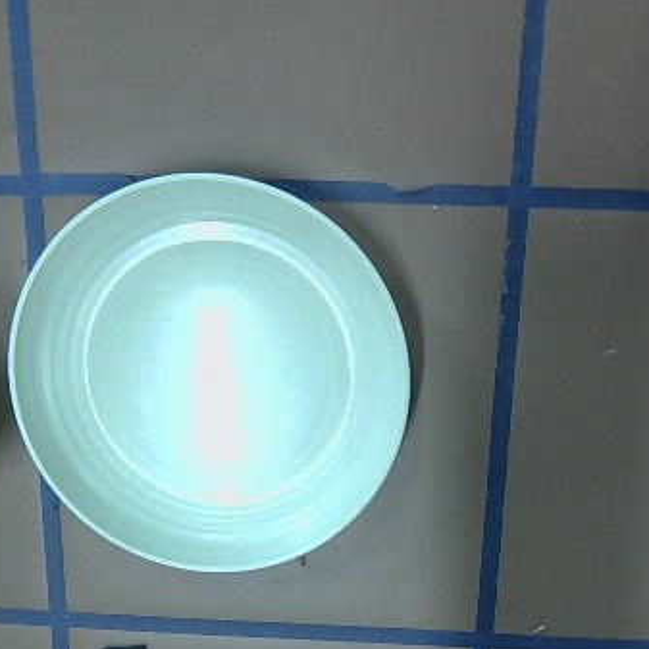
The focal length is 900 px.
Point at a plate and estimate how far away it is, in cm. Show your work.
Pixel: (210, 359)
Opposite edges: (10, 372), (409, 372)
Span in pixels = 409 - 10 = 399 px
True span ≈ 19.6 cm
Depth = focal length · true span / span in pixels = 900 · 19.6 / 399 = 44.2 cm
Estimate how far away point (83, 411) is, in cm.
46.2
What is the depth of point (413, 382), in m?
0.461
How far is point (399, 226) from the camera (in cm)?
43.9
